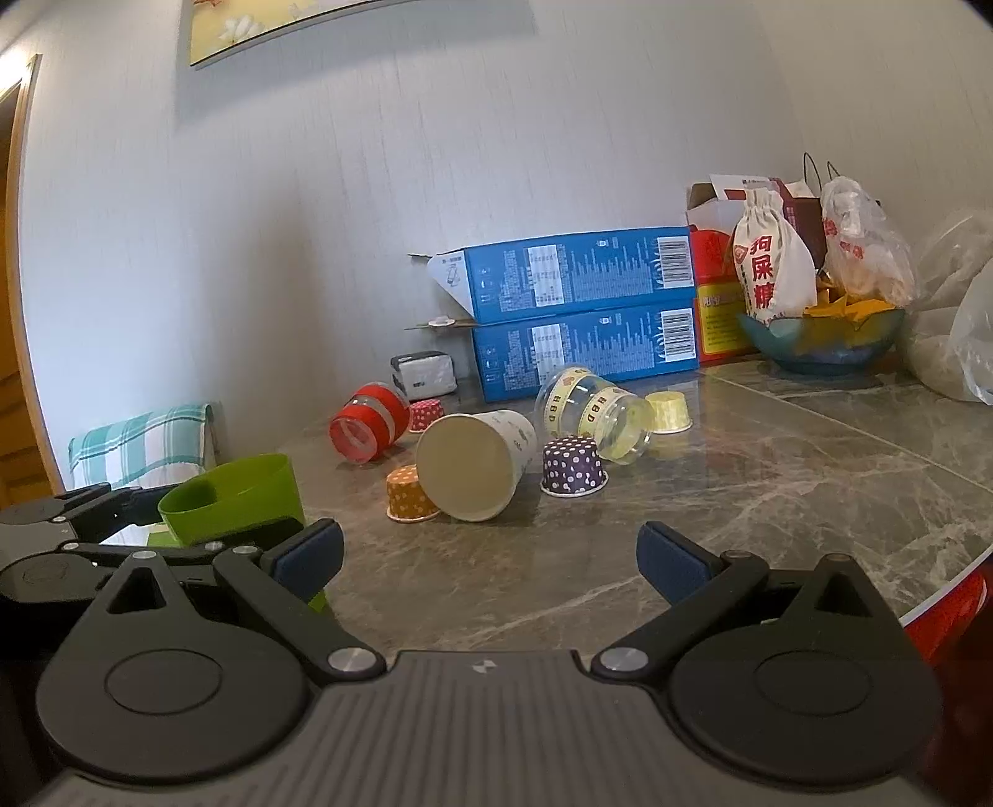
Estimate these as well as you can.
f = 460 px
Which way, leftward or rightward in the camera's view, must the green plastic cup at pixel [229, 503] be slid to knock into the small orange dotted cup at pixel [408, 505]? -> rightward
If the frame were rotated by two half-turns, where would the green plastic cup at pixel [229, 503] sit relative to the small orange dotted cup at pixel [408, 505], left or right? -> left
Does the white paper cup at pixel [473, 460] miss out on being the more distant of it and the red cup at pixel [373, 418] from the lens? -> yes
